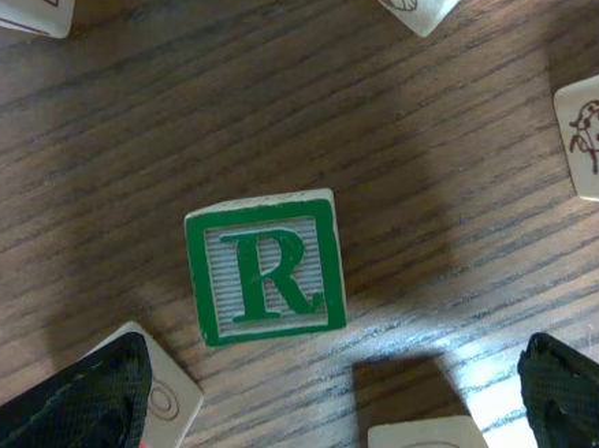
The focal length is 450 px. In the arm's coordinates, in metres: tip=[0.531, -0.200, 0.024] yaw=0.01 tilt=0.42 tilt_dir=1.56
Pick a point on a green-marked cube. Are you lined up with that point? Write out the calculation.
Green-marked cube: pixel (263, 241)
Spot straight below the gripper: (326, 322)
Gap right in the image ≈ -0.013 m
Gap up in the image ≈ 0.026 m
Image right, in the arm's axes = (cos(yaw), sin(yaw)) = (cos(0.01), sin(0.01)) = (1.000, 0.010)
Image up, in the arm's axes = (-sin(yaw), cos(yaw)) = (-0.010, 1.000)
Move = gap right × image right + gap up × image up = -0.013 × (1.000, 0.010) + 0.026 × (-0.010, 1.000) = (-0.013, 0.026) m
Target = tip + move = (0.531, -0.200) + (-0.013, 0.026) = (0.518, -0.174) m
Length of the move = √((-0.013)² + 0.026²) = 0.029 m
Lined up (within 0.02 m)? 0.029 ≥ 0.02, so no
